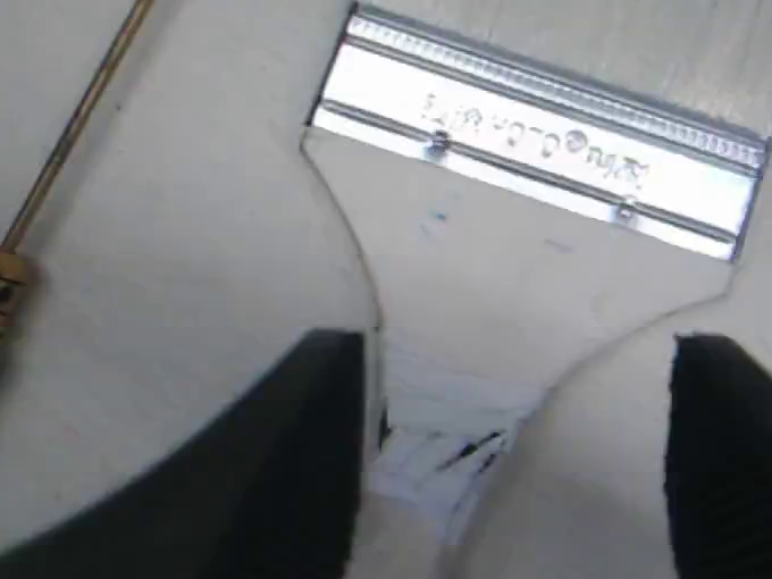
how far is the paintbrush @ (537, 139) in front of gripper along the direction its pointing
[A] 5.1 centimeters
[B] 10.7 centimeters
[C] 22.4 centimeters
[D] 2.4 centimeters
B
